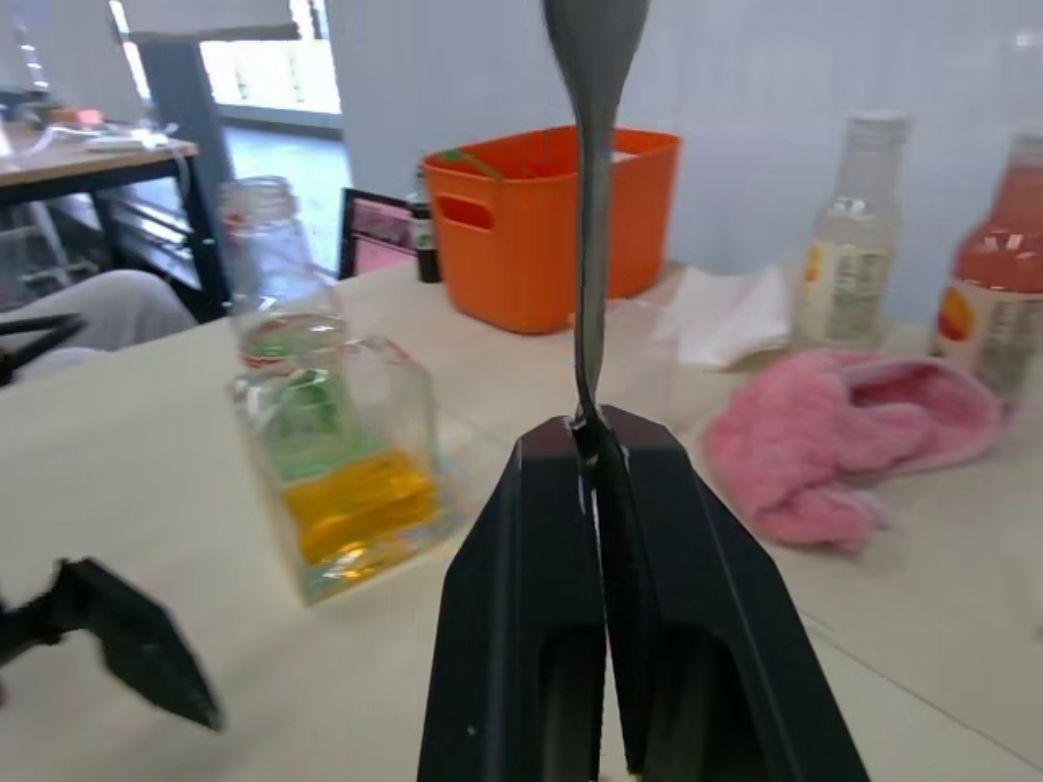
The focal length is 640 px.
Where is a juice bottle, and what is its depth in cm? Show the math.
Pixel: (990, 313)
Endpoints: (981, 379), (1019, 133)
Size in pixels = sqrt((1019 - 981)^2 + (379 - 133)^2) = 249 px
Physical size ≈ 15.5 cm
Depth = focal length * physical size / size in pixels = 640 * 15.5 / 249 = 39.8 cm
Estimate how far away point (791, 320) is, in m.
0.515
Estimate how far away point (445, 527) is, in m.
0.387
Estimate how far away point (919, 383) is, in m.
0.440
